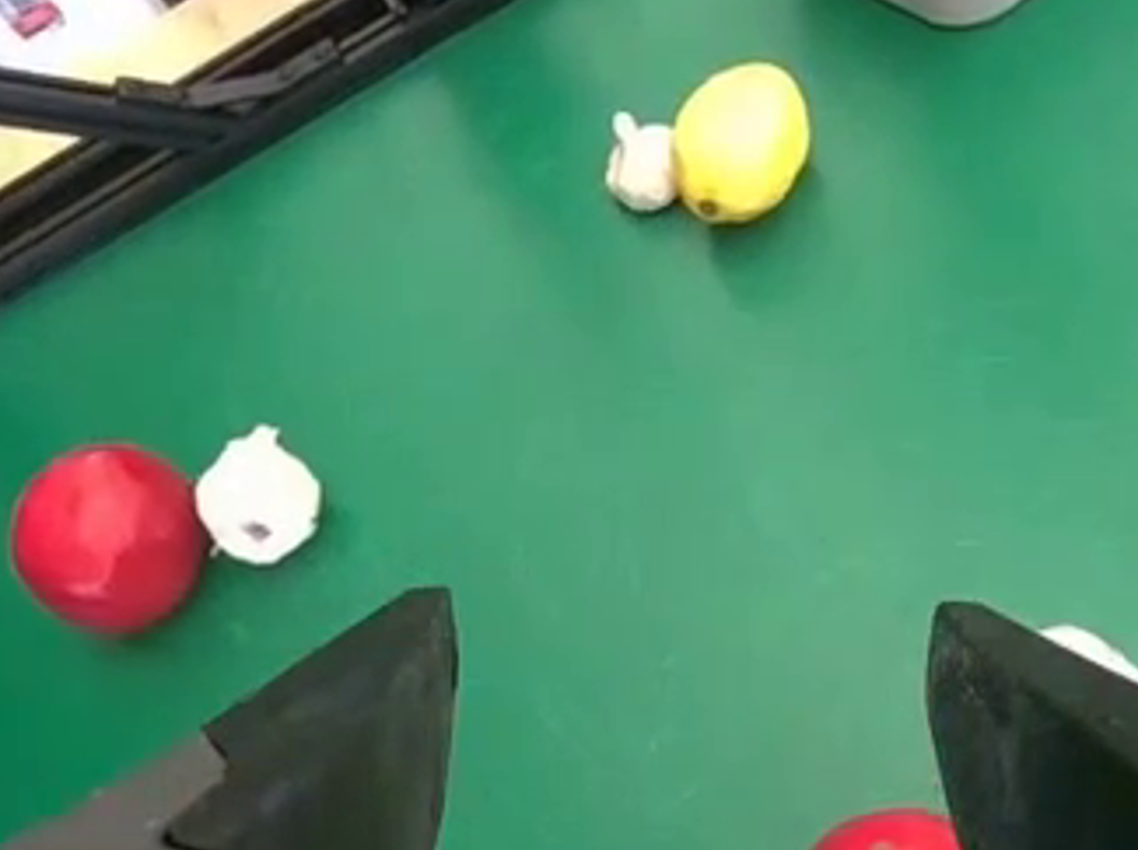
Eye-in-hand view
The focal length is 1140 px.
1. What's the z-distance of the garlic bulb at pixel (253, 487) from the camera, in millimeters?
411 mm
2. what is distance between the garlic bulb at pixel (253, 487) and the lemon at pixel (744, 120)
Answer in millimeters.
223 mm
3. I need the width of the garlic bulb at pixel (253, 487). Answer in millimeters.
41 mm
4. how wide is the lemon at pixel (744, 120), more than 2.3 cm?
yep
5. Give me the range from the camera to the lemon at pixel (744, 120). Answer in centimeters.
41.4 cm
